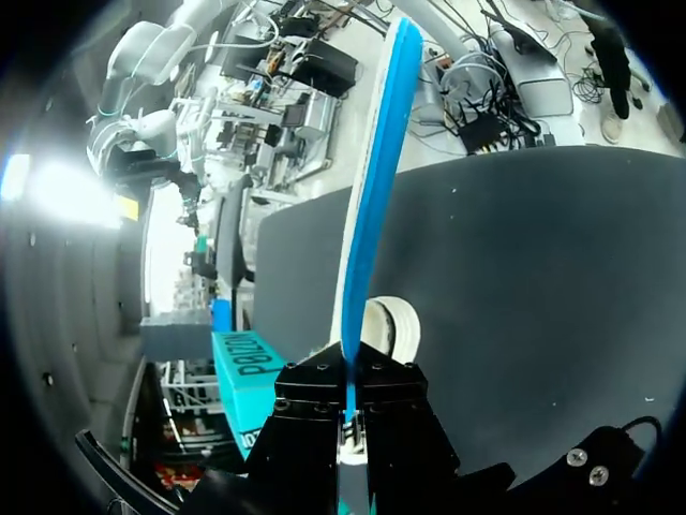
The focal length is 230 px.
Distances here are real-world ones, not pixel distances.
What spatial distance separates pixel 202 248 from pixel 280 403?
17.508 ft

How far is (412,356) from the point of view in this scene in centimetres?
23.0

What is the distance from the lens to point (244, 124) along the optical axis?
2914 millimetres

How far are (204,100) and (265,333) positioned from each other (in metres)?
1.78

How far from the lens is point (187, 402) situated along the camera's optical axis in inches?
102.32

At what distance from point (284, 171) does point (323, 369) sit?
110.07 inches

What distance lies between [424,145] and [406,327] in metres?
1.05

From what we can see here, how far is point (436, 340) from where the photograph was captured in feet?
0.70

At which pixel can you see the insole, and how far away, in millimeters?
(376, 182), 63 millimeters

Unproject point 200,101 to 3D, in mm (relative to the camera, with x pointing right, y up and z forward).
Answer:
(-1178, 1287, 1145)

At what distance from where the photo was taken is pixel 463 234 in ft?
0.65

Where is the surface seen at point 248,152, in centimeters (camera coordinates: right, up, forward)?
(-167.2, 182.8, 313.9)

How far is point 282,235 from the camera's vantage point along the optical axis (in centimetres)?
55.7

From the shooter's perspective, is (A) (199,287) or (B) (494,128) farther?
(A) (199,287)

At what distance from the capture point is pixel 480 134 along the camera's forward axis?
71.0cm

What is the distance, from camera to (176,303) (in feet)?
13.59

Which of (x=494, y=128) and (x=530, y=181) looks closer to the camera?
(x=530, y=181)

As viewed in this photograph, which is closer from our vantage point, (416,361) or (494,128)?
(416,361)
